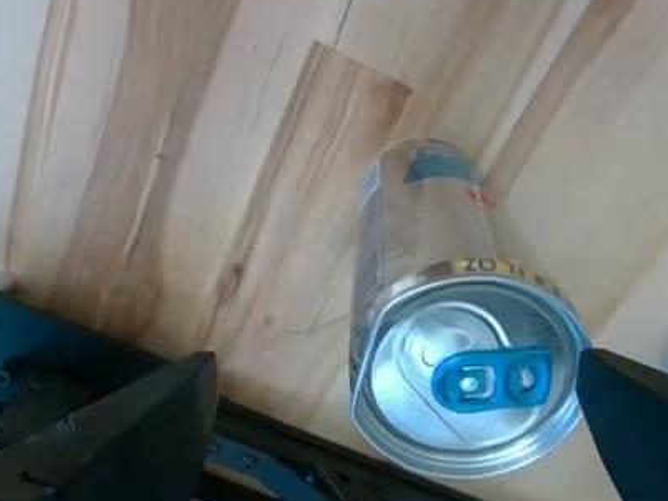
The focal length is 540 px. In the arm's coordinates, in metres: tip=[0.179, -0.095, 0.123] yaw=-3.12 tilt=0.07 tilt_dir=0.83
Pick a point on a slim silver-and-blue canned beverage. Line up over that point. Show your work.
Slim silver-and-blue canned beverage: pixel (470, 342)
Where the gripper would land: (402, 365)
Error right in the picture: about 0.014 m
Error up in the picture: about 0.006 m
Picture right, in the arm's axes = (cos(yaw), sin(yaw)) = (cos(-3.12), sin(-3.12)) = (-1.000, -0.022)
Picture up, in the arm's axes = (-sin(yaw), cos(yaw)) = (0.022, -1.000)
Move = error right * picture right + error up * picture up = 0.014 * (-1.000, -0.022) + 0.006 * (0.022, -1.000) = (-0.014, -0.006) m
Goal = tip + move = (0.179, -0.095) + (-0.014, -0.006) = (0.165, -0.101) m
Length of the move = sqrt((-0.014)^2 + (-0.006)^2) = 0.015 m
Already lined up (within 0.02 m)? 0.015 < 0.02, so yes
